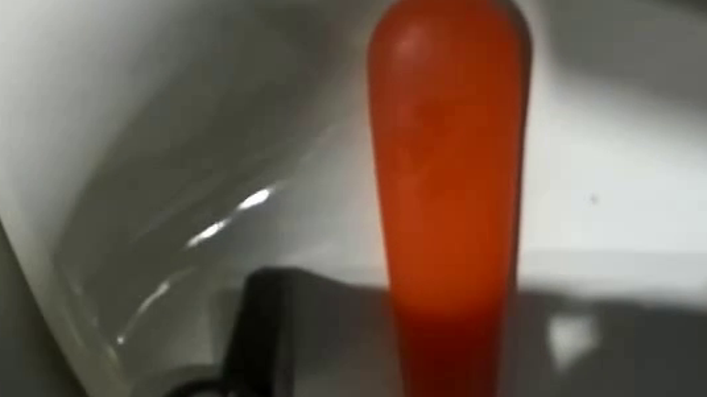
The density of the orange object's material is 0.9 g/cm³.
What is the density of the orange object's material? The density of the orange object's material is 0.9 g/cm³.
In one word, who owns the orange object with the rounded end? Unknown
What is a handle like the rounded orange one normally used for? It is normally used for gripping and holding a tool or utensil.
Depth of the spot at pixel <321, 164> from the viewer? 6.3 inches.
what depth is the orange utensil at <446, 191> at 6.0 inches.
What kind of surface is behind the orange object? A pale, shiny surface
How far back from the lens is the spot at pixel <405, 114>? 5.9 inches.
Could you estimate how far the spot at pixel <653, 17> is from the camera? 5.9 inches.
